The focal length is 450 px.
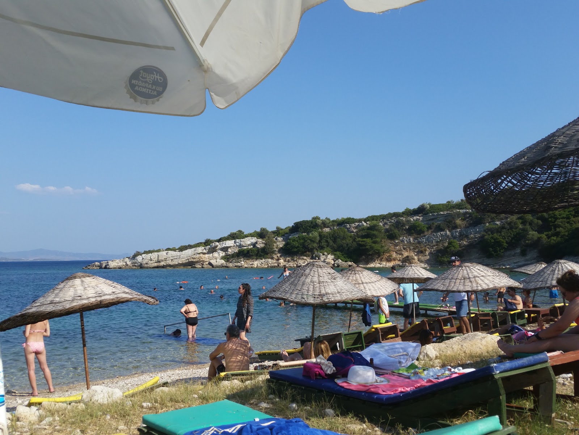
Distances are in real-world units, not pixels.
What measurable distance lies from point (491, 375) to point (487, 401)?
1.04 feet

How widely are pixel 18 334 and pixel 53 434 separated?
1833cm

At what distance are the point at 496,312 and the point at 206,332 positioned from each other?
1173cm

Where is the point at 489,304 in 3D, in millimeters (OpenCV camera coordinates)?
(11018, 4776, 24609)

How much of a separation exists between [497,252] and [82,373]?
57899 millimetres

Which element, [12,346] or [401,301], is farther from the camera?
[401,301]

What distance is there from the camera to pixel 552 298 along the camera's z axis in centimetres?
2289

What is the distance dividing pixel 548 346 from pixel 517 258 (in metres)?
58.8

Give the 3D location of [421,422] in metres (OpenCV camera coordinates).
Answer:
(1.13, 1.76, 3.85)

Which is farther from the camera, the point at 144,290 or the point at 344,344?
the point at 144,290

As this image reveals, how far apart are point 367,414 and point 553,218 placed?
60639 millimetres

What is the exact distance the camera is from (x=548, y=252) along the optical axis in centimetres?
5112

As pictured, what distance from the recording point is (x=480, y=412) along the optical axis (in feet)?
13.8

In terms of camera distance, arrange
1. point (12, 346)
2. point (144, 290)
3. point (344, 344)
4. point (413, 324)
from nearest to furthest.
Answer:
point (344, 344)
point (413, 324)
point (12, 346)
point (144, 290)

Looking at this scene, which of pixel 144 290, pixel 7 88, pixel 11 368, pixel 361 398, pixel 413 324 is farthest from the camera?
pixel 144 290

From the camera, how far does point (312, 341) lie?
8.61 m

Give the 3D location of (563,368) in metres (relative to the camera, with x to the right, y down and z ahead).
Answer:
(2.65, 1.46, 4.33)

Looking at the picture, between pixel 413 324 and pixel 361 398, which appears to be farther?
pixel 413 324

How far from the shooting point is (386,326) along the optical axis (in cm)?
1030

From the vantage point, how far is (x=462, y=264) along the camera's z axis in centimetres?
1167

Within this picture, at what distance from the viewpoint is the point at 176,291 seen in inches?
1673

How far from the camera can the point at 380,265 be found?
236 feet

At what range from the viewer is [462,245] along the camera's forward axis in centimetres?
6788
